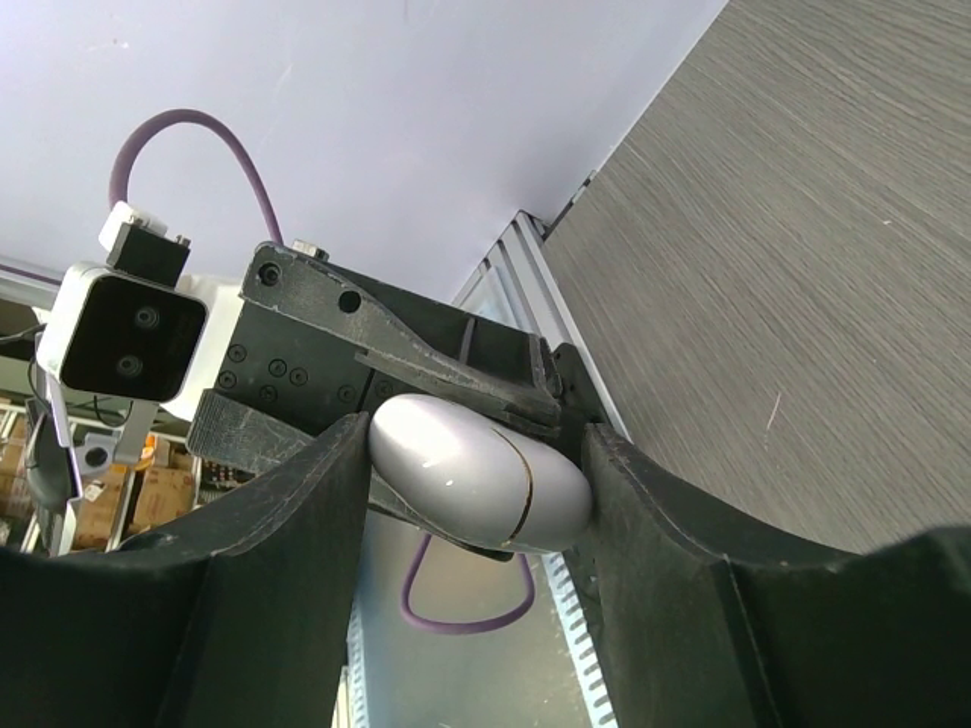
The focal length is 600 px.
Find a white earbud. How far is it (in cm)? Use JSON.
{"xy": [496, 489], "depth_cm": 11.7}
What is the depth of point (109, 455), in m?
0.736
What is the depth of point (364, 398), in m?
0.205
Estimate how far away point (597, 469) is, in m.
0.125
